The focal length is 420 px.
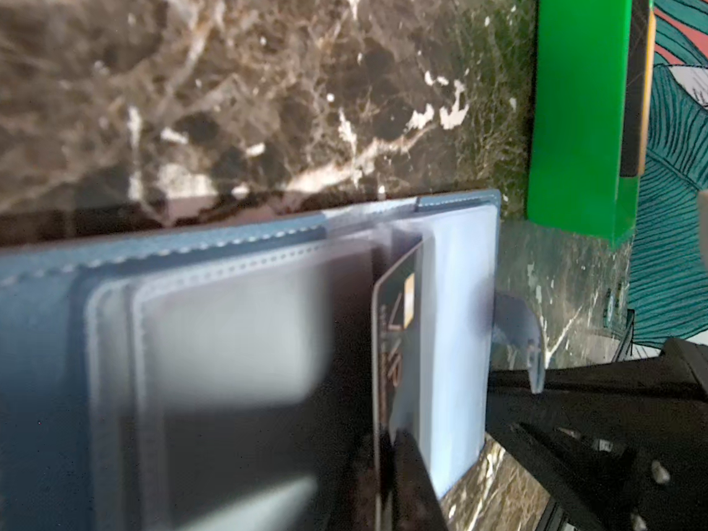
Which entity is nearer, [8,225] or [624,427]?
[8,225]

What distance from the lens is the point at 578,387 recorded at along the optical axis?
0.534 feet

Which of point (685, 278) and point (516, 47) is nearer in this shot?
point (516, 47)

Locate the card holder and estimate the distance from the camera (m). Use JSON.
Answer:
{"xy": [23, 372], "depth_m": 0.056}

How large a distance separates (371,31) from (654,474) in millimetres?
166

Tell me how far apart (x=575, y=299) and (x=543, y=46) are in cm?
20.3

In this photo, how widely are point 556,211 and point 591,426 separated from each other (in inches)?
3.49

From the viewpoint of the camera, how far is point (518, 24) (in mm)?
171

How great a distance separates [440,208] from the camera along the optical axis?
5.12 inches

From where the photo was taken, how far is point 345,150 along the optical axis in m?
0.101

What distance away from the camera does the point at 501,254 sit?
0.622 feet

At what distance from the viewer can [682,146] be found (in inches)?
22.49

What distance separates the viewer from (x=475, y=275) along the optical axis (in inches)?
5.85

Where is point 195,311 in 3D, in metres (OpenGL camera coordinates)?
(-0.025, -0.006, -0.070)

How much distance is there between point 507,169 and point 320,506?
0.144m

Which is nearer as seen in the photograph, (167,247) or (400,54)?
(167,247)

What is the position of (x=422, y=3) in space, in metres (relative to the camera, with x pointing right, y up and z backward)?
(0.020, 0.073, -0.116)

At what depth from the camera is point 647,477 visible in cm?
14.9
